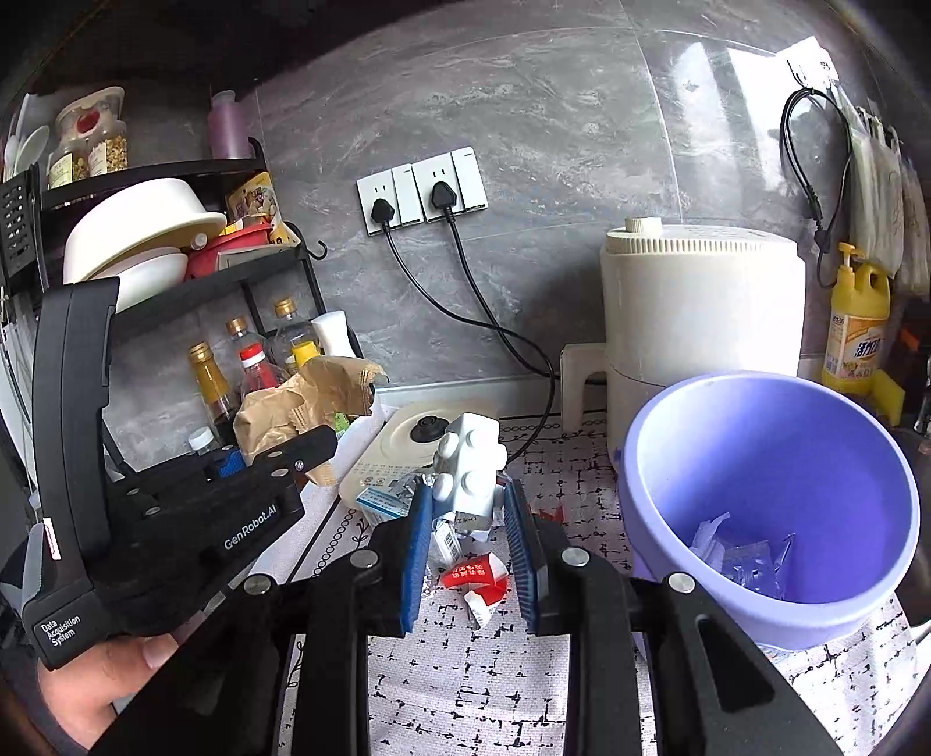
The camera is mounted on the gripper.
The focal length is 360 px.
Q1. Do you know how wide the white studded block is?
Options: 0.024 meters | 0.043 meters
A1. 0.024 meters

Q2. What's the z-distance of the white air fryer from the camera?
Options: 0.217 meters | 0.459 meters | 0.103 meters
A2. 0.217 meters

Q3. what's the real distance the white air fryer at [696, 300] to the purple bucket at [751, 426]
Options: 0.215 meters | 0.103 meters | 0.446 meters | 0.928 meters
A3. 0.103 meters

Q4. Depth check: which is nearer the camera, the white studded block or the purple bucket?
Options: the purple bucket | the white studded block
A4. the white studded block

